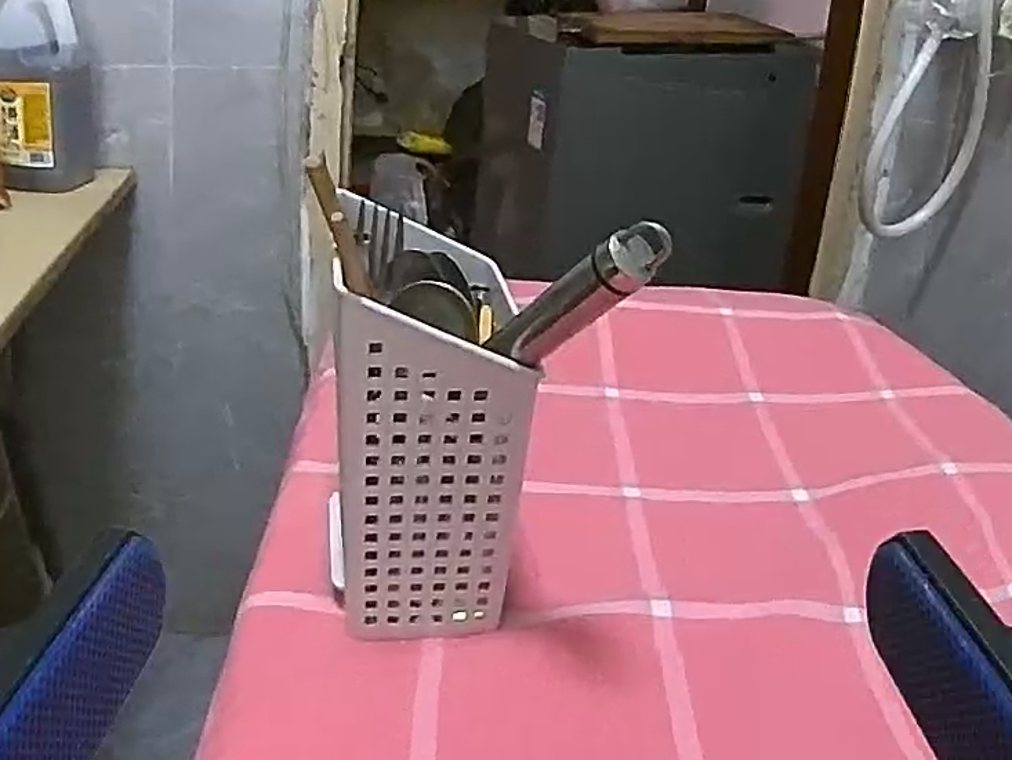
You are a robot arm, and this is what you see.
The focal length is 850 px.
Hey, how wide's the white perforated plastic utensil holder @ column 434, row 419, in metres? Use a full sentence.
For the white perforated plastic utensil holder @ column 434, row 419, the width is 0.071 metres.

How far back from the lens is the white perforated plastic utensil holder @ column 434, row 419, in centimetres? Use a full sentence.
In this image, the depth of the white perforated plastic utensil holder @ column 434, row 419 is roughly 30.8 centimetres.

